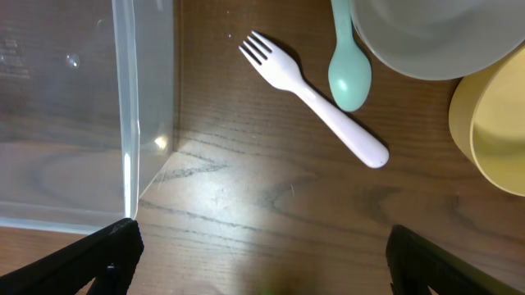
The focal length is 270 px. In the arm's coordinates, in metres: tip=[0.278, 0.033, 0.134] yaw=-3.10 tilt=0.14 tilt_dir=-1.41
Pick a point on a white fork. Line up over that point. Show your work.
White fork: pixel (276, 66)
Where the gripper would land: (263, 138)
Offset right in the image ≈ 0.010 m
Offset up in the image ≈ 0.062 m
Image right, in the arm's axes = (cos(yaw), sin(yaw)) = (cos(-3.10), sin(-3.10)) = (-0.999, -0.042)
Image up, in the arm's axes = (-sin(yaw), cos(yaw)) = (0.042, -0.999)
Move = offset right · image right + offset up · image up = 0.010 · (-0.999, -0.042) + 0.062 · (0.042, -0.999) = (-0.007, -0.062) m
New position = tip + move = (0.278, 0.033) + (-0.007, -0.062) = (0.271, -0.029) m
Distance to move = √((-0.007)² + (-0.062)²) = 0.062 m
Already lined up (within 0.02 m)? 0.062 ≥ 0.02, so no
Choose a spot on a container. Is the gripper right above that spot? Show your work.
Container: pixel (88, 61)
Where the gripper would land: (263, 138)
Offset right in the image ≈ -0.148 m
Offset up in the image ≈ 0.066 m
Image right, in the arm's axes = (cos(yaw), sin(yaw)) = (cos(-3.10), sin(-3.10)) = (-0.999, -0.042)
Image up, in the arm's axes = (-sin(yaw), cos(yaw)) = (0.042, -0.999)
Move = offset right · image right + offset up · image up = -0.148 · (-0.999, -0.042) + 0.066 · (0.042, -0.999) = (0.151, -0.060) m
New position = tip + move = (0.278, 0.033) + (0.151, -0.060) = (0.429, -0.027) m
Distance to move = √(0.151² + (-0.060)²) = 0.162 m
Lined up (within 0.02 m)? 0.162 ≥ 0.02, so no
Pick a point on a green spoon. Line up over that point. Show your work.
Green spoon: pixel (349, 70)
Where the gripper would land: (263, 138)
Offset right in the image ≈ 0.067 m
Offset up in the image ≈ 0.059 m
Image right, in the arm's axes = (cos(yaw), sin(yaw)) = (cos(-3.10), sin(-3.10)) = (-0.999, -0.042)
Image up, in the arm's axes = (-sin(yaw), cos(yaw)) = (0.042, -0.999)
Move = offset right · image right + offset up · image up = 0.067 · (-0.999, -0.042) + 0.059 · (0.042, -0.999) = (-0.064, -0.062) m
New position = tip + move = (0.278, 0.033) + (-0.064, -0.062) = (0.214, -0.029) m
Distance to move = √((-0.064)² + (-0.062)²) = 0.089 m
Already lined up (within 0.02 m)? 0.089 ≥ 0.02, so no
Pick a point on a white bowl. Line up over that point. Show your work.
White bowl: pixel (440, 48)
Where the gripper would land: (263, 138)
Offset right in the image ≈ 0.130 m
Offset up in the image ≈ 0.075 m
Image right, in the arm's axes = (cos(yaw), sin(yaw)) = (cos(-3.10), sin(-3.10)) = (-0.999, -0.042)
Image up, in the arm's axes = (-sin(yaw), cos(yaw)) = (0.042, -0.999)
Move = offset right · image right + offset up · image up = 0.130 · (-0.999, -0.042) + 0.075 · (0.042, -0.999) = (-0.127, -0.080) m
New position = tip + move = (0.278, 0.033) + (-0.127, -0.080) = (0.151, -0.047) m
Distance to move = √((-0.127)² + (-0.080)²) = 0.150 m
Already lined up (within 0.02 m)? 0.150 ≥ 0.02, so no
